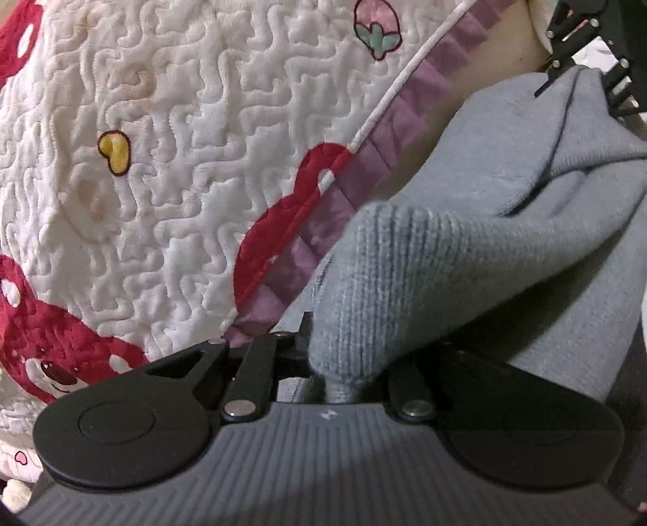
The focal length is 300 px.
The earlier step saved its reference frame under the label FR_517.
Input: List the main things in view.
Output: Patterned quilt, grey knitted fabric, black gripper
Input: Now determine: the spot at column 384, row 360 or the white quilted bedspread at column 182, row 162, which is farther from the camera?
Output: The white quilted bedspread at column 182, row 162 is farther.
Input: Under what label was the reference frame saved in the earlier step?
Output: The reference frame was saved under the label FR_517.
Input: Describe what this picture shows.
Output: A black gripper holds a piece of grey knitted fabric beside a white quilt with red cartoon figures and a purple ruffled edge.
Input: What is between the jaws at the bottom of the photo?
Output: Grey knitted fabric
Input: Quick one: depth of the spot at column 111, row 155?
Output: Its depth is about 200 millimeters.
